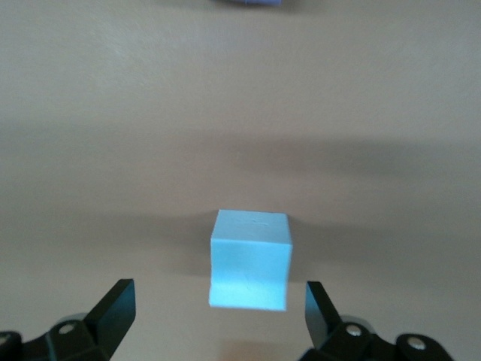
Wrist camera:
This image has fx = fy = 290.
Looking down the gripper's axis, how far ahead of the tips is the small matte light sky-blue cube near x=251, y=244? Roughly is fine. Depth-wise, along the approach, the small matte light sky-blue cube near x=251, y=244 lies in front of the fingers by 5 centimeters.
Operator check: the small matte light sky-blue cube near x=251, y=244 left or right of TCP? Relative to my fingers, the small matte light sky-blue cube near x=251, y=244 is on my right.
